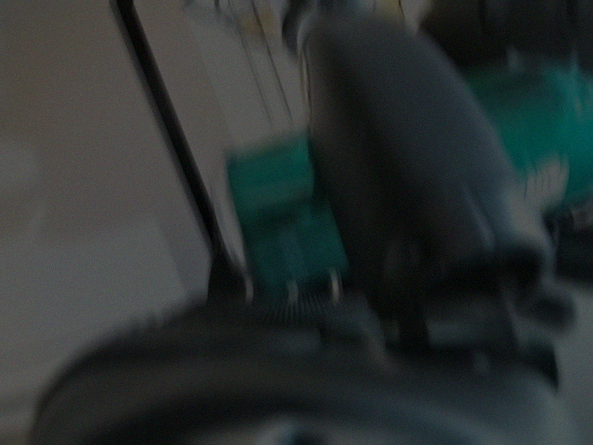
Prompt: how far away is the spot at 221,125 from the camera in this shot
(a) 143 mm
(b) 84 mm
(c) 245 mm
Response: (c)

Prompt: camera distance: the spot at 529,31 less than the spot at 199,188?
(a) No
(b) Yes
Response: (b)

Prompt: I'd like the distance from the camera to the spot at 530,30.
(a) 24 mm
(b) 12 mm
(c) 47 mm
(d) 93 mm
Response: (d)

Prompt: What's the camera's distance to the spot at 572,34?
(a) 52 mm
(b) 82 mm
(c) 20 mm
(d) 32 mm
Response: (b)

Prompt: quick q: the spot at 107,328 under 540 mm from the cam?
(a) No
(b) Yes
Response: (b)

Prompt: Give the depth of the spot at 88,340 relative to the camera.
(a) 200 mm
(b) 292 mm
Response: (b)

